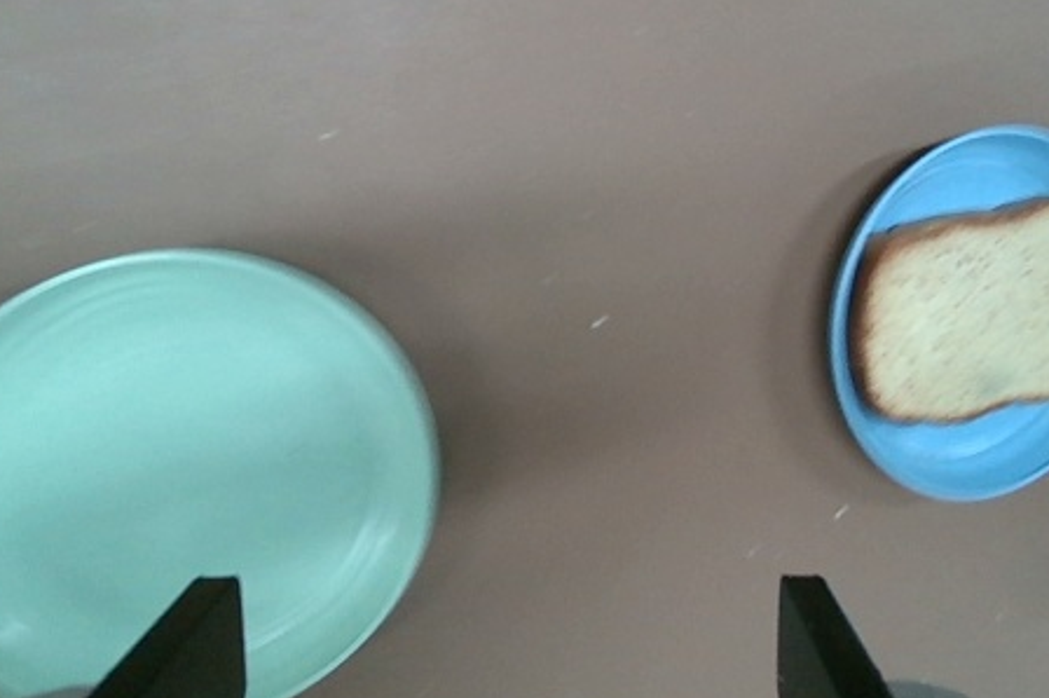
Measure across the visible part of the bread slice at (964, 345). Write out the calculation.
Actual span ~ 10.8 cm
Edges: (964, 216), (964, 420)
Span in pixels = 420 - 216 = 204 px
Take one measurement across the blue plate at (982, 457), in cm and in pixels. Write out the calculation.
Actual span ~ 20.3 cm
Edges: (925, 492), (1046, 129)
Span in pixels = sqrt((1046 - 925)**2 + (492 - 129)**2) = 383 px
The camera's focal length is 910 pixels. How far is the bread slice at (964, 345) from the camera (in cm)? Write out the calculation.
Depth = focal length * actual span / span in pixels = 910 * 10.8 / 204 = 48.2 cm
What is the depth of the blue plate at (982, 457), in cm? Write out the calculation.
Depth = focal length * actual span / span in pixels = 910 * 20.3 / 383 = 48.2 cm
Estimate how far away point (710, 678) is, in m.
0.480
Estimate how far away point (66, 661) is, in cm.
36.3
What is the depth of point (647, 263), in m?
0.437
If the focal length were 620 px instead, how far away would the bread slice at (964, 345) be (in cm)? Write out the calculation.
Depth = focal length * actual span / span in pixels = 620 * 10.8 / 204 = 32.8 cm
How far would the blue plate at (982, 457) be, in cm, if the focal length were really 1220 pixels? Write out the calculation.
Depth = focal length * actual span / span in pixels = 1220 * 20.3 / 383 = 64.7 cm
